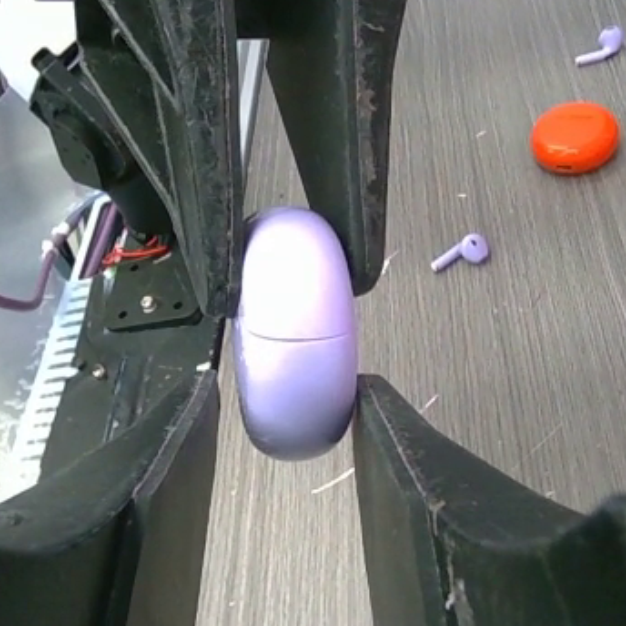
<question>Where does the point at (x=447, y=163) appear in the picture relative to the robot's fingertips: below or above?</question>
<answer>above</answer>
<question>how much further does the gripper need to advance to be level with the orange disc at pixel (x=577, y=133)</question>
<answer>0.257m</answer>
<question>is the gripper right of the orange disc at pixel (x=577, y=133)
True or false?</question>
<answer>false</answer>
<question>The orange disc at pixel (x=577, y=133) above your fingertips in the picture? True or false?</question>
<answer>true</answer>
